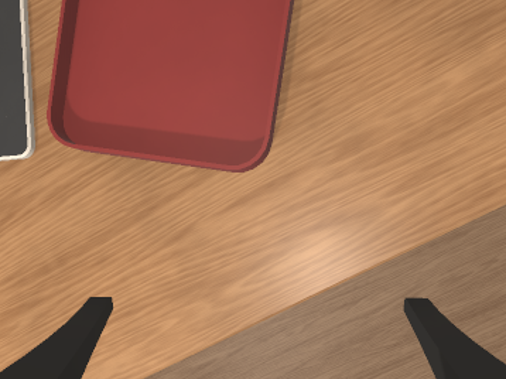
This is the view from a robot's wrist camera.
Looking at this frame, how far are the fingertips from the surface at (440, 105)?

23.1 centimeters.

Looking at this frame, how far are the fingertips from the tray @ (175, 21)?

26.3 centimeters.

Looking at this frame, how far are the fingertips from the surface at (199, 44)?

24.6 centimeters.

